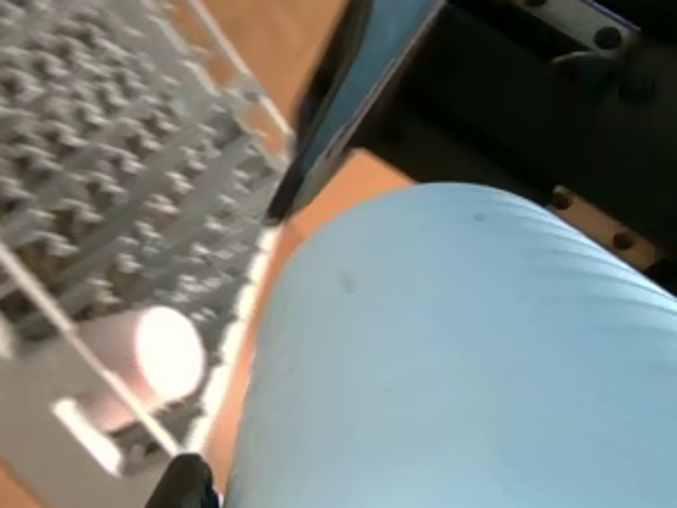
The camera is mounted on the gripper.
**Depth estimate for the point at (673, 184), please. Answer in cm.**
19.2 centimeters.

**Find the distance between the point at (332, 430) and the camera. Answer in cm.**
6.5 centimeters.

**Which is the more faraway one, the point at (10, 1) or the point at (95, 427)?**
The point at (10, 1).

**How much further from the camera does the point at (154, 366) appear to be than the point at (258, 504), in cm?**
35.4 centimeters.

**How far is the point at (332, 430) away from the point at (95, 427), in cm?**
38.8 centimeters.

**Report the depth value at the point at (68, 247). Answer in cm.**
53.0 centimeters.

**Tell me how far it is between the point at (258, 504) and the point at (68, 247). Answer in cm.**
50.7 centimeters.

